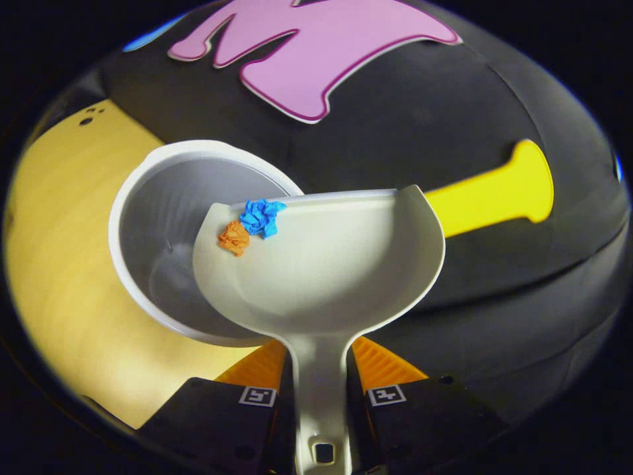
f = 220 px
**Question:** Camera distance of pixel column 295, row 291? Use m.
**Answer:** 0.150

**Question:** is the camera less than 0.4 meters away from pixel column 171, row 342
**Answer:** Yes.

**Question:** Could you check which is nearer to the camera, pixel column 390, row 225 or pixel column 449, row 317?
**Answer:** pixel column 390, row 225

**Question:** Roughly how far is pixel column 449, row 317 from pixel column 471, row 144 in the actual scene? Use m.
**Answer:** 0.487

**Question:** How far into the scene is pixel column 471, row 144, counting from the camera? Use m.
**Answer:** 0.186

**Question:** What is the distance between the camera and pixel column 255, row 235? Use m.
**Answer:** 0.177

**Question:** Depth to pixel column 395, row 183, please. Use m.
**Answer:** 0.272

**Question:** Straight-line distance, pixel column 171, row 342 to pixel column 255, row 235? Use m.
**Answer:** 0.282

